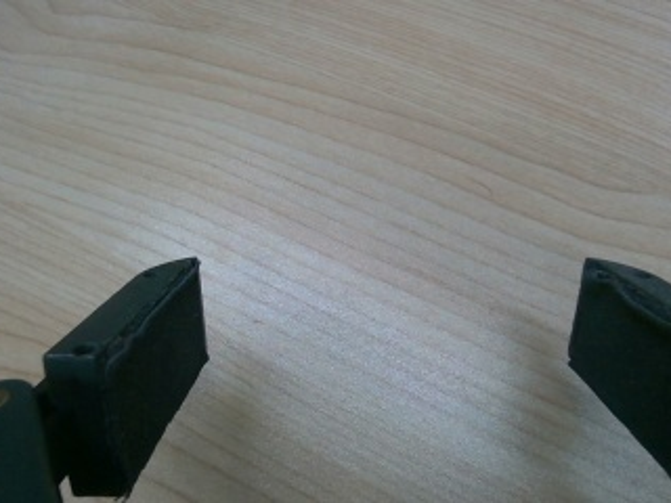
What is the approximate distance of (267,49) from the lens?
0.163 metres

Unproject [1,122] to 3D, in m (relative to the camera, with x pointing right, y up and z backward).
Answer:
(-0.114, 0.044, -0.157)

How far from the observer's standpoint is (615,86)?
143 mm

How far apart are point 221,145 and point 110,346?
96mm

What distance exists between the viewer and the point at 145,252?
0.130 meters

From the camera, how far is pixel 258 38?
16.5 cm

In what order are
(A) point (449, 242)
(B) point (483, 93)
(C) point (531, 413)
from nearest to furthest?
(C) point (531, 413) → (A) point (449, 242) → (B) point (483, 93)

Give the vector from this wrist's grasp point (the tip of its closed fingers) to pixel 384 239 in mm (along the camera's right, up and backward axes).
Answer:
(2, 10, -13)

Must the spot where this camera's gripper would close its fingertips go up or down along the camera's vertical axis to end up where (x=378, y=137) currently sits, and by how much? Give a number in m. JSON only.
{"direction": "up", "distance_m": 0.042}

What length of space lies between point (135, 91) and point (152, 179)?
4.0cm

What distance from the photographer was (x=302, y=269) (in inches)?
4.87

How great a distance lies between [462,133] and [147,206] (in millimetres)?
98

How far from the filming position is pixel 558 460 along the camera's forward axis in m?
0.098

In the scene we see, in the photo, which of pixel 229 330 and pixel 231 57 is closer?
pixel 229 330

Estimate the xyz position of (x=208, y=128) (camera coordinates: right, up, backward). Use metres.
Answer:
(-0.041, 0.040, -0.148)

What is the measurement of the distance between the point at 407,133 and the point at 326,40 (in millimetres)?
51

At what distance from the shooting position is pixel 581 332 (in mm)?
84

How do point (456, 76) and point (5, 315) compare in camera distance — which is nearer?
point (5, 315)

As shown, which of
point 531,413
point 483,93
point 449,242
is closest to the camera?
point 531,413

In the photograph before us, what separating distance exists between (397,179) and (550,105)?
56 mm

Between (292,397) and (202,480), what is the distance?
0.088 ft

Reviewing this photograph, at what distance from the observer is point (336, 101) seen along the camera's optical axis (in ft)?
0.489

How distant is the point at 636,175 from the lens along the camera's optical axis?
128 millimetres

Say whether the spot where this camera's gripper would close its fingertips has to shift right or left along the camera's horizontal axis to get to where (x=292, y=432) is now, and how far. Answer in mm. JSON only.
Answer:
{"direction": "left", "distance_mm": 22}

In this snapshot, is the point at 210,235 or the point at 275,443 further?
the point at 210,235

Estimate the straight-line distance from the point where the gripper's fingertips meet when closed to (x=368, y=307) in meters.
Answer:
0.010

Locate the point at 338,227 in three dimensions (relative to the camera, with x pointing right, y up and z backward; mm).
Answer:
(1, 7, -128)
